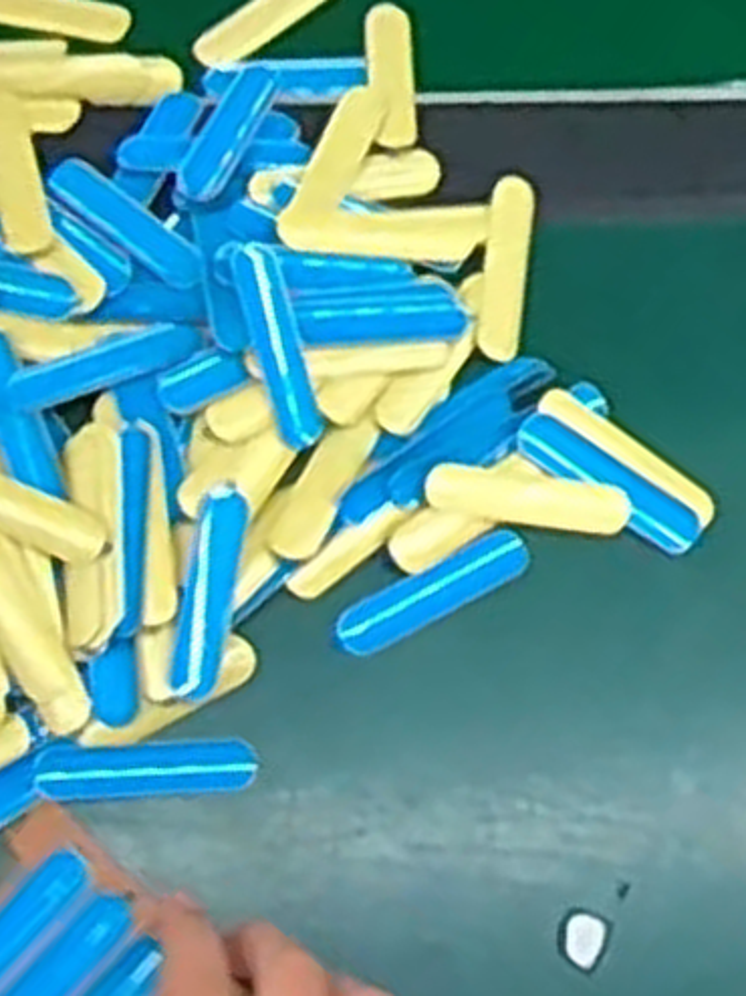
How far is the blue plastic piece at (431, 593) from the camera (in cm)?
46.2
